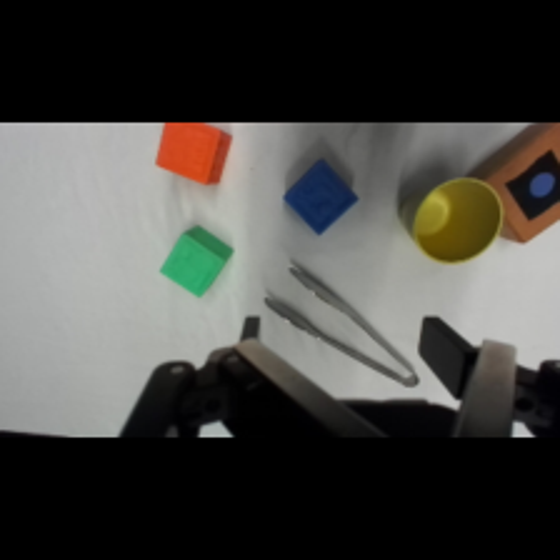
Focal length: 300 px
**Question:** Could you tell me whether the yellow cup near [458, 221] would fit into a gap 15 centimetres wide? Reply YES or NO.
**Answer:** YES

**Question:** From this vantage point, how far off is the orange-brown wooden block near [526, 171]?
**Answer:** 29.8 centimetres

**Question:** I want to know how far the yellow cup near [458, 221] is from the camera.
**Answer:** 33.1 centimetres

